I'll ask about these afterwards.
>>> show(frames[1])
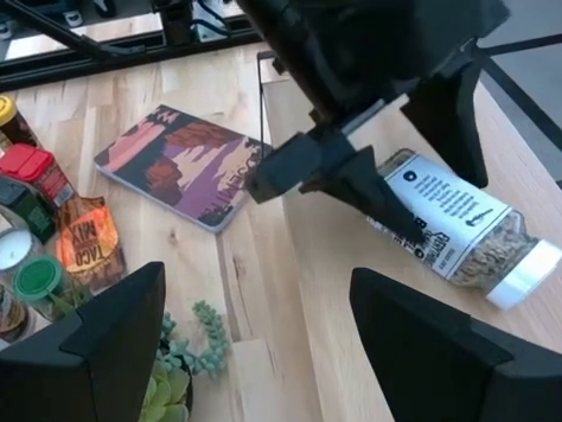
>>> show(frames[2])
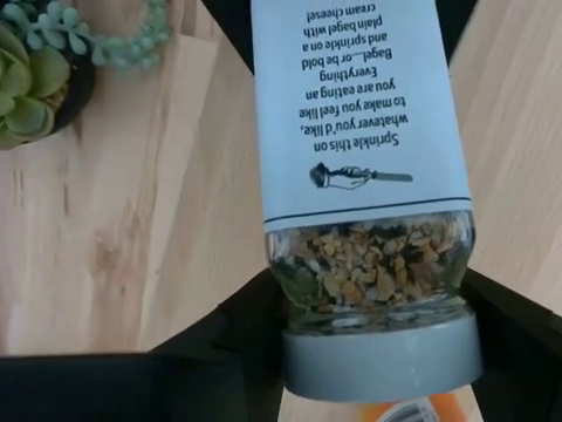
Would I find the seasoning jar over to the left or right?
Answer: Right
